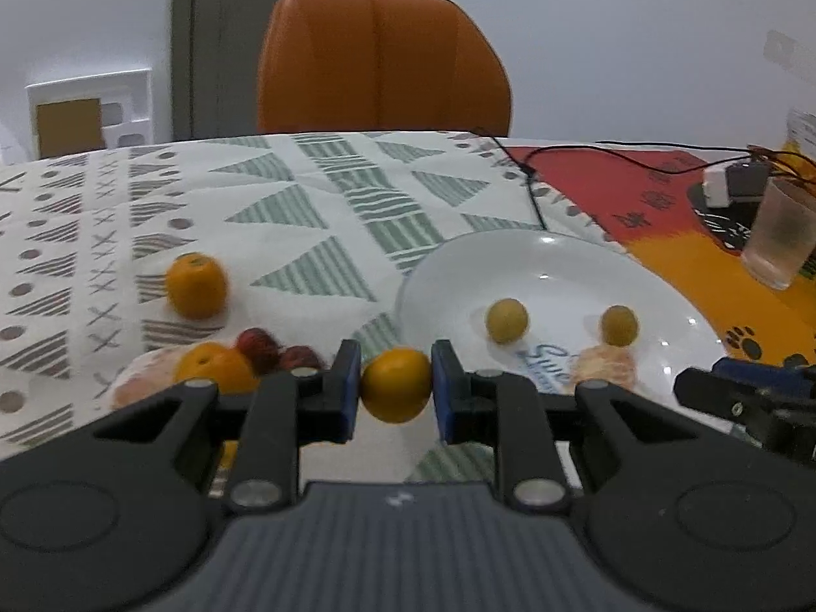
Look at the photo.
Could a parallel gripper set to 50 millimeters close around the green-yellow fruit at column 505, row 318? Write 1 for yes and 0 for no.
1
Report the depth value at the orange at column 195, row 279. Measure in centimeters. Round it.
About 26 centimeters.
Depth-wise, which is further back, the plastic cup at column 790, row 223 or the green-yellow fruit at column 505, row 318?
That's the plastic cup.
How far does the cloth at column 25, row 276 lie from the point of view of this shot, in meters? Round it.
Depth: 0.26 meters.
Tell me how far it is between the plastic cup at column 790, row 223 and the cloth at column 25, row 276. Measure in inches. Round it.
My estimate is 26 inches.
